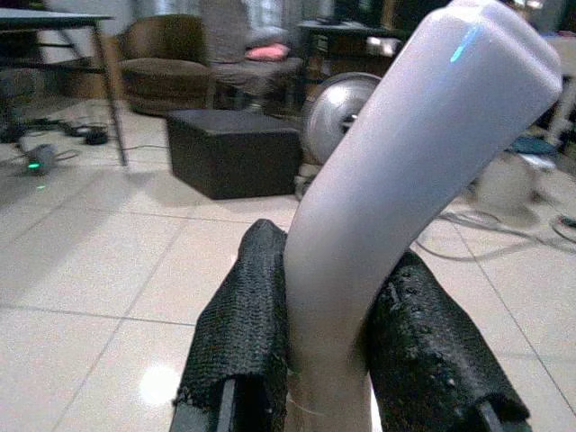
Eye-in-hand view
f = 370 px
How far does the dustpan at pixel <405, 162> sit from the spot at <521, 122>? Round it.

2 centimetres

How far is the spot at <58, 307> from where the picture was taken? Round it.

90 centimetres

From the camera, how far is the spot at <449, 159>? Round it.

6 centimetres

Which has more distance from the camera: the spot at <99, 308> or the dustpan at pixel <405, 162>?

the spot at <99, 308>

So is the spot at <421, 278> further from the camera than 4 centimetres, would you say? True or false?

true

